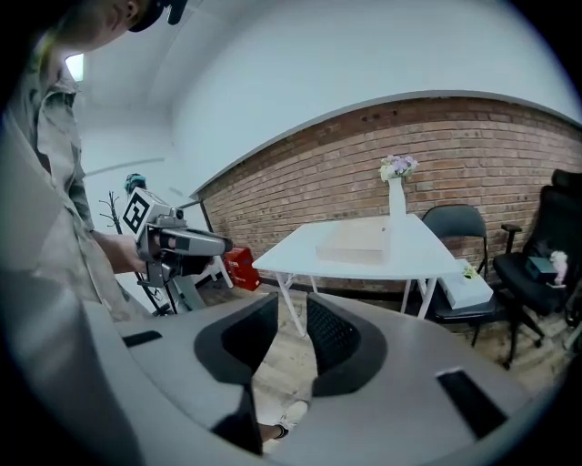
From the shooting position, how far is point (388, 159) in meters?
0.634

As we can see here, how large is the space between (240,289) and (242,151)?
1.694m

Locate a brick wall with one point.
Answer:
(472, 154)

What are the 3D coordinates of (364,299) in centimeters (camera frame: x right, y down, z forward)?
(66.7, 66.4, 111.1)

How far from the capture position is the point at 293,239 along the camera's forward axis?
86.1 cm

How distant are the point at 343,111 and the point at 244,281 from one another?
6.515 ft

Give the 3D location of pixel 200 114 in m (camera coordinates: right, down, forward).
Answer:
(-1.104, -1.374, 1.185)

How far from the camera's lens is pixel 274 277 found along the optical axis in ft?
5.360

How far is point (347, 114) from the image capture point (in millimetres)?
706

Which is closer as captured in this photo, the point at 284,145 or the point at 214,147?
the point at 284,145

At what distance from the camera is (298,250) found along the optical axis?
0.685 m

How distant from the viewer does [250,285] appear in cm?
168.3

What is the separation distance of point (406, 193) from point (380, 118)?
49.1 cm

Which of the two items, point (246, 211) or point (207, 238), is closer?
point (207, 238)

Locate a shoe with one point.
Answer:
(289, 418)

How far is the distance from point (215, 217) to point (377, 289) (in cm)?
219.9

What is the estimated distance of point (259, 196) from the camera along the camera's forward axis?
1.310 meters

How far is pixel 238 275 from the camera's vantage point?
1697 millimetres

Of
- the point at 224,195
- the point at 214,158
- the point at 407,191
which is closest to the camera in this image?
the point at 407,191
